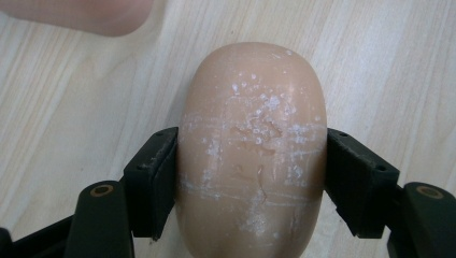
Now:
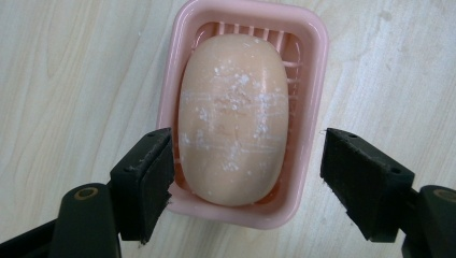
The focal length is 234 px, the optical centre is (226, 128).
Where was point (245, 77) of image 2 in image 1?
moved
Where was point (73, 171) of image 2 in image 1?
out of view
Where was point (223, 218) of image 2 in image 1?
out of view
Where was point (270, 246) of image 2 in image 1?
[126, 84]
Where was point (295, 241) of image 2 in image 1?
[158, 77]
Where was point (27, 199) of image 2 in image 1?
out of view
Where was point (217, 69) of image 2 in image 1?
moved
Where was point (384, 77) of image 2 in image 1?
out of view
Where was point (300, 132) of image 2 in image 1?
out of view
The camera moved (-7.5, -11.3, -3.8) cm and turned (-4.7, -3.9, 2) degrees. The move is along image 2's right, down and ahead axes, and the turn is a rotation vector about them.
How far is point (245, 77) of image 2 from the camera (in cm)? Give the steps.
Match in image 1: it moved, so can't triangulate
Estimated depth ≈ 11.3 cm
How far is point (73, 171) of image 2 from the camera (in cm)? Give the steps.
Match in image 1: out of view, so can't triangulate
Estimated depth ≈ 16.5 cm
